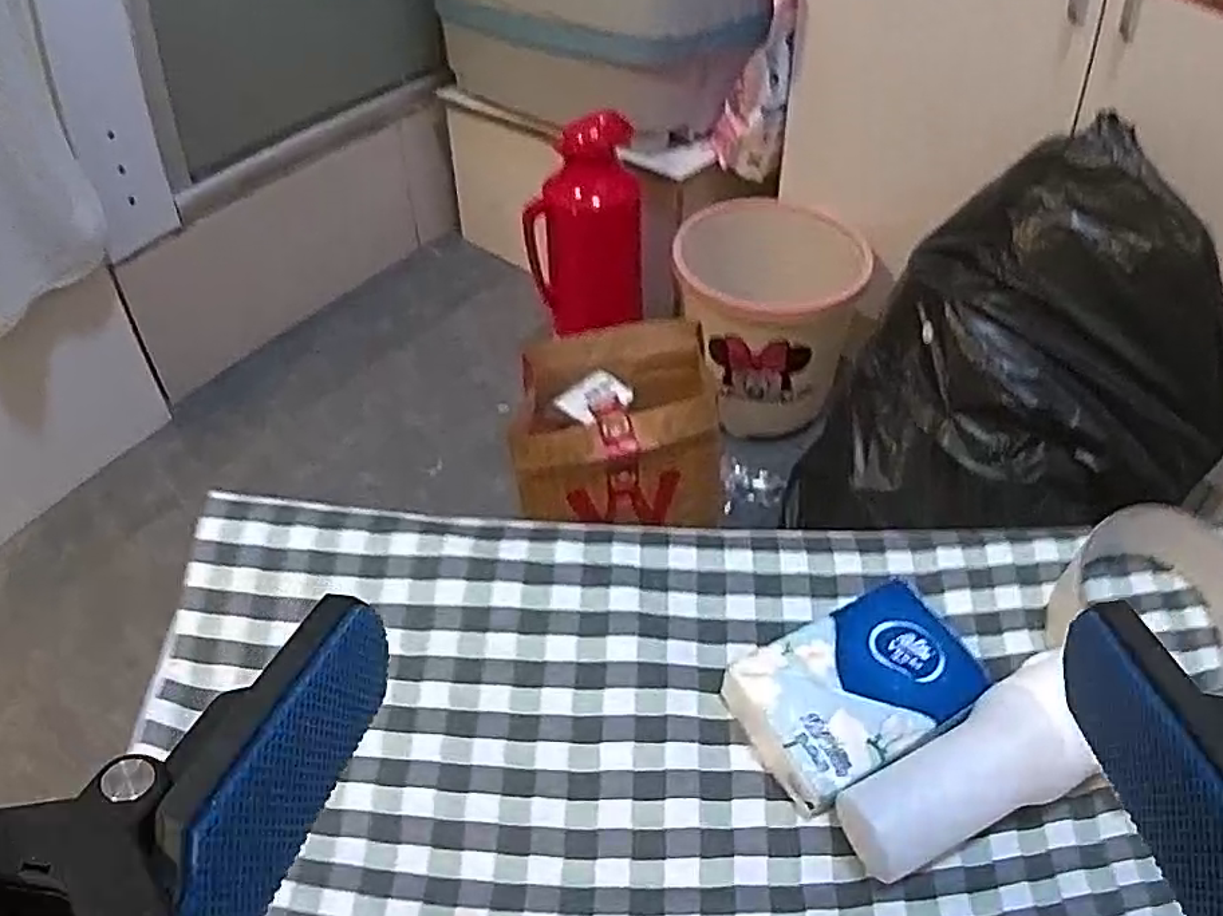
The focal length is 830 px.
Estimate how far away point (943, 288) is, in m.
0.805
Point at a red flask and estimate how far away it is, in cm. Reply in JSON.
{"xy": [588, 283], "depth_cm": 99.3}
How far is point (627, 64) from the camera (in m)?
0.952
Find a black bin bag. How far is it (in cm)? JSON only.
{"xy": [1049, 374], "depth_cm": 75.4}
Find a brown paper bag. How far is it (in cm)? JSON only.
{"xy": [647, 465], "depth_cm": 74.3}
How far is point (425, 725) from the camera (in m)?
0.236
